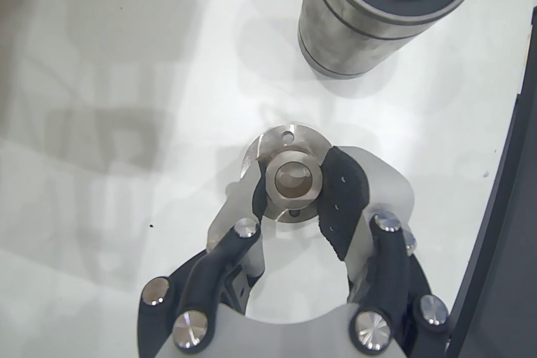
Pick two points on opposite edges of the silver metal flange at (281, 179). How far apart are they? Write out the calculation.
Real span ≈ 5.0 cm
Endpoints: (273, 219), (293, 124)
Span in the image = √((293 − 273)² + (219 − 124)²) = 97 px
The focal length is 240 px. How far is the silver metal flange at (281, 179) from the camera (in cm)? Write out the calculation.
Depth = focal length × real span ÷ span in the image = 240 × 5.0 ÷ 97 = 12.4 cm
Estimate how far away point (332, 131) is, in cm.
14.0
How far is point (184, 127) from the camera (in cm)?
13.6
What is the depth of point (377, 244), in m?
0.078
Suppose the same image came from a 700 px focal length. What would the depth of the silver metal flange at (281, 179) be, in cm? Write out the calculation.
Depth = focal length × real span ÷ span in the image = 700 × 5.0 ÷ 97 = 36.1 cm
